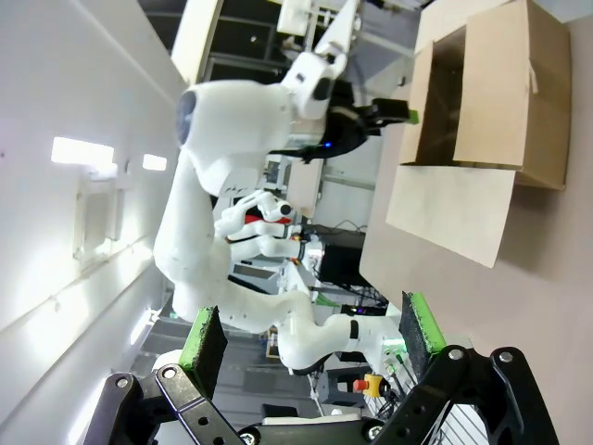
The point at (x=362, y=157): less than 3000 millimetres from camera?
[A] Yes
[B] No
B

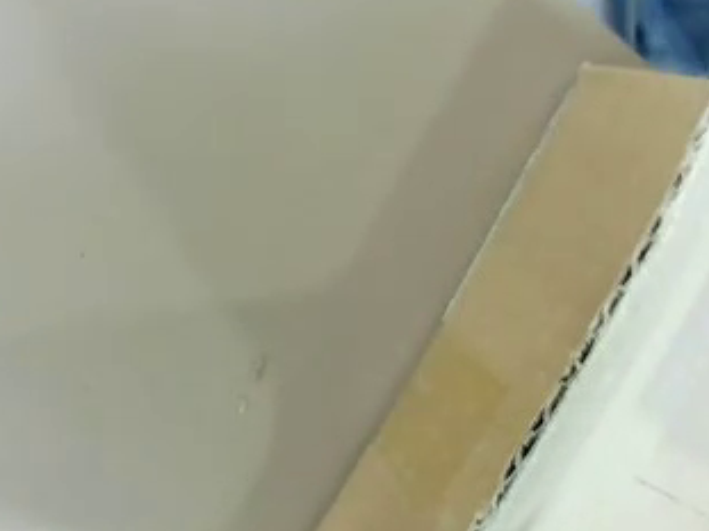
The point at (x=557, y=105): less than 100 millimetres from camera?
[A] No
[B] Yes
A

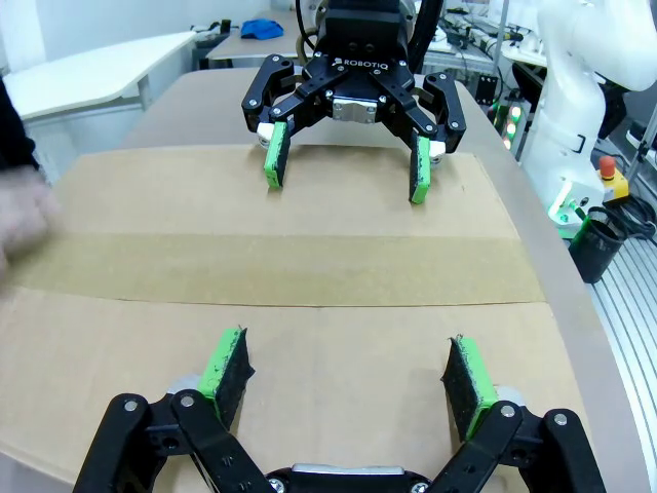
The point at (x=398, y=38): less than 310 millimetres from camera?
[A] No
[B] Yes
B

